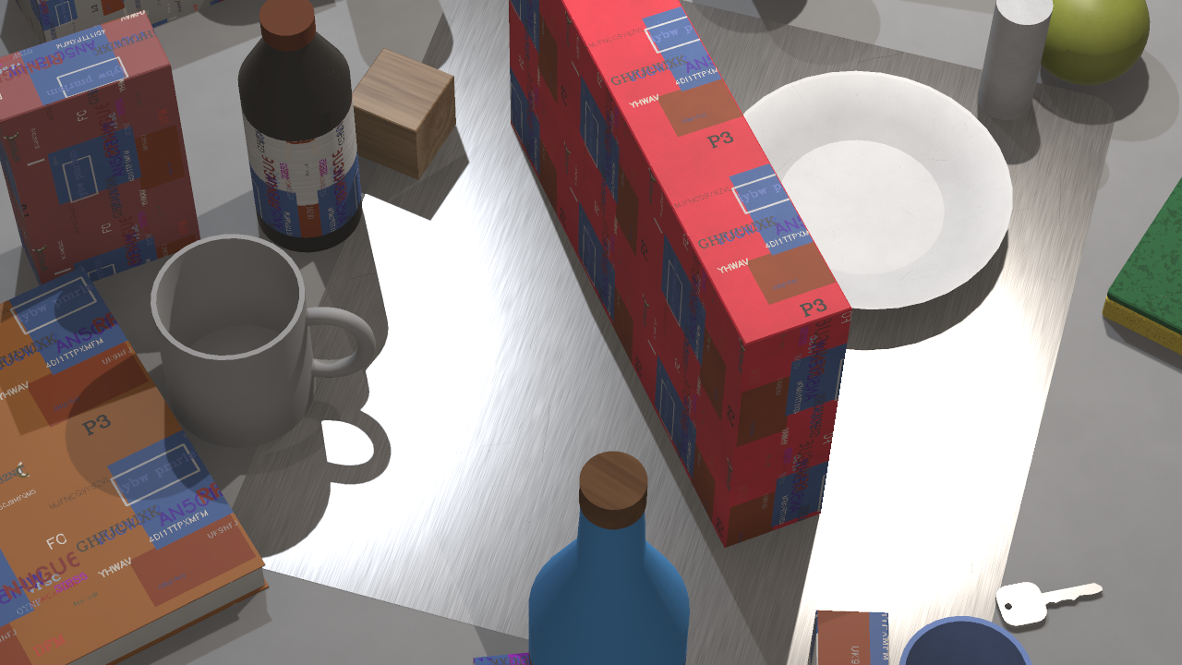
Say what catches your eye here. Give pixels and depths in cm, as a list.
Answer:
- bottle (300,131): 159.4 cm
- plate (887,182): 171.8 cm

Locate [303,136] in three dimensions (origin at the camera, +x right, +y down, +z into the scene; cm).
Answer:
(-16.0, -10.9, 159.8)

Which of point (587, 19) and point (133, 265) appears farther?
point (133, 265)

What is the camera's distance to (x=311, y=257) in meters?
1.687

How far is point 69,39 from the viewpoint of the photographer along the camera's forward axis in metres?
1.562

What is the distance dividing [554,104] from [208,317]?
0.232 metres

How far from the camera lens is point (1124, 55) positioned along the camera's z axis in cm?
172.5

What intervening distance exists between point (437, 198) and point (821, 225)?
22.9 cm

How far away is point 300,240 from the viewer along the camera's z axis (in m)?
1.679

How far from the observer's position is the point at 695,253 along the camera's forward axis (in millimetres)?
1444

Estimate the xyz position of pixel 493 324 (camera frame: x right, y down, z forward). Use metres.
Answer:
(-0.056, -0.005, 1.661)

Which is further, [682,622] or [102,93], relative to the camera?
[102,93]

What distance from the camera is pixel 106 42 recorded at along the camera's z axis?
1561 mm

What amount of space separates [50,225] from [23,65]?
10.7 cm

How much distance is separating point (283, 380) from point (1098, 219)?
0.499 m

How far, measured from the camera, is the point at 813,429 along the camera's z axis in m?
1.511

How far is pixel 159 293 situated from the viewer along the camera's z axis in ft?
5.148

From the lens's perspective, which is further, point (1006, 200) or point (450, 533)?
point (1006, 200)
